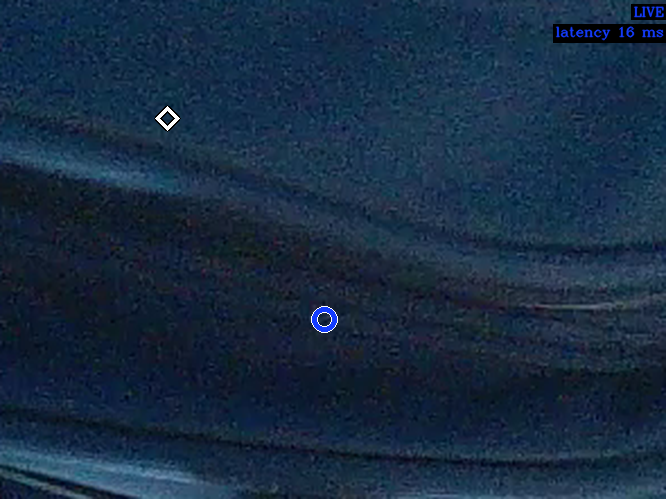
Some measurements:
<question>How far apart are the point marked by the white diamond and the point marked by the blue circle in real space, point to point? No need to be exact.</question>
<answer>0.03 metres</answer>
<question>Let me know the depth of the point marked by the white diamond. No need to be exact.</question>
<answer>0.10 metres</answer>
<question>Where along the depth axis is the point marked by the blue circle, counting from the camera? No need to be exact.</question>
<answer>0.10 metres</answer>
